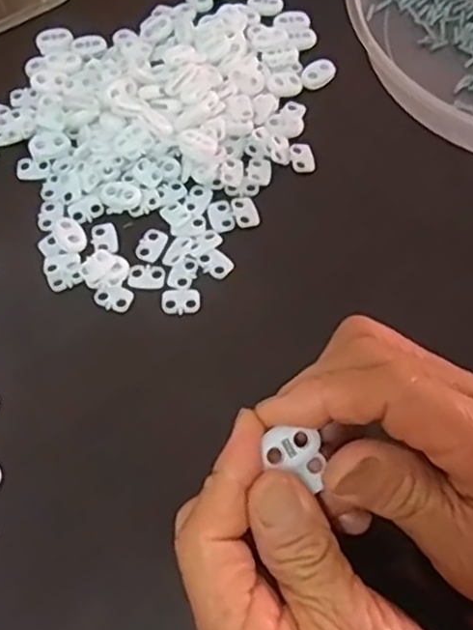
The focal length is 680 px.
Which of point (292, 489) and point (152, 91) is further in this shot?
point (152, 91)

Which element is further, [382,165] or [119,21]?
[119,21]

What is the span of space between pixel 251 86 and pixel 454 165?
121 millimetres

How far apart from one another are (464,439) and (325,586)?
0.199 ft

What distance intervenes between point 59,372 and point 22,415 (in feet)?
0.084

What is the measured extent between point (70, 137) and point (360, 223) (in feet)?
0.547

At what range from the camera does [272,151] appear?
373 millimetres

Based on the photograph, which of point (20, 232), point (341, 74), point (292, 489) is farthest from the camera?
point (341, 74)

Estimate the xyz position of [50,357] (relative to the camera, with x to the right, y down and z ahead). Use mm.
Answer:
(-89, 20, 326)

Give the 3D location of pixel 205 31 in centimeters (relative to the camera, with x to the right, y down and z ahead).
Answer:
(-1.9, -17.0, 40.1)

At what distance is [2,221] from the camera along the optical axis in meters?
0.359

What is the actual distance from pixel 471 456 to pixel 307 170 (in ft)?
0.681

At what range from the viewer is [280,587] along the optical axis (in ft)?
0.713

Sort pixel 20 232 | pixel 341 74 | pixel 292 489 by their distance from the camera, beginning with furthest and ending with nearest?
pixel 341 74, pixel 20 232, pixel 292 489

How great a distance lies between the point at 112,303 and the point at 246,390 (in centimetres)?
7.9

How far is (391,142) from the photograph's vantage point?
1.233 ft

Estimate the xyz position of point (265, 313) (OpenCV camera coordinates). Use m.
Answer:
(0.015, -0.001, 0.346)

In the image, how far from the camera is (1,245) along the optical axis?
0.353 meters

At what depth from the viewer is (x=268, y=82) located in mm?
386

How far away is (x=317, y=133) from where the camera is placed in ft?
1.248

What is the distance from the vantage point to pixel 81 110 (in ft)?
1.235

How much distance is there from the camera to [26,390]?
31.9cm

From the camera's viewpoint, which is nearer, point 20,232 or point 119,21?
point 20,232
